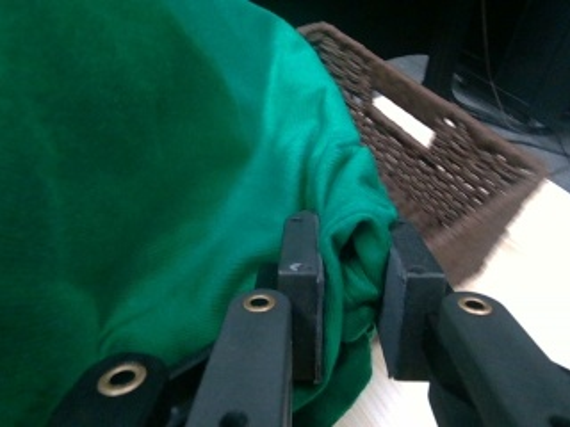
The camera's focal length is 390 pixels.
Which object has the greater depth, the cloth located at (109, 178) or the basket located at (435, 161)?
basket
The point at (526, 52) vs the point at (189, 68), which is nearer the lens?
point at (189, 68)
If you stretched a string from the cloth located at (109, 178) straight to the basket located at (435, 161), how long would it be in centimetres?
28.4
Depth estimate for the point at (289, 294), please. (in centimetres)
7.3
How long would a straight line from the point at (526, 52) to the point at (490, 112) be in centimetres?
25.8
